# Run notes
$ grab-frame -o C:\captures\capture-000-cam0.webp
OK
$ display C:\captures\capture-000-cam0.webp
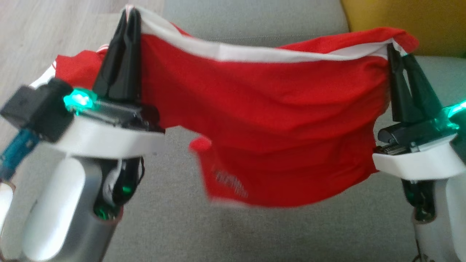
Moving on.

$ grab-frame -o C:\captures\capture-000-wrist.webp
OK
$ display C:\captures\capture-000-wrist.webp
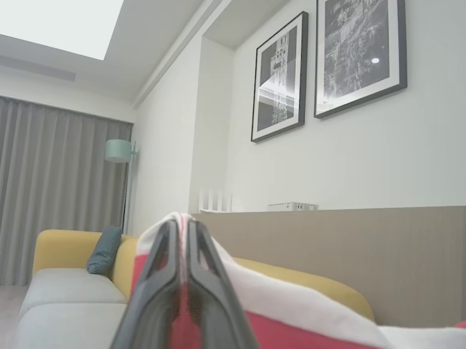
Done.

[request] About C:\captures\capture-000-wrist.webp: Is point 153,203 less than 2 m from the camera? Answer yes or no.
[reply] no
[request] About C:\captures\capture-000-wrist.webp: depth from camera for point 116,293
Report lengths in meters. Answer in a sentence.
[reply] I'd estimate 1.72 m.
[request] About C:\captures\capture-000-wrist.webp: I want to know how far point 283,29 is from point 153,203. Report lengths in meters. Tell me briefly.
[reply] ~1.70 m
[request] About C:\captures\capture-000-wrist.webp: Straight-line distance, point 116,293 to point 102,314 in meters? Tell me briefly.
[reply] Looks like 0.47 m.
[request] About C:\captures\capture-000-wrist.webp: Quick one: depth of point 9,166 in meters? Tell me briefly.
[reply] Depth: 3.13 m.
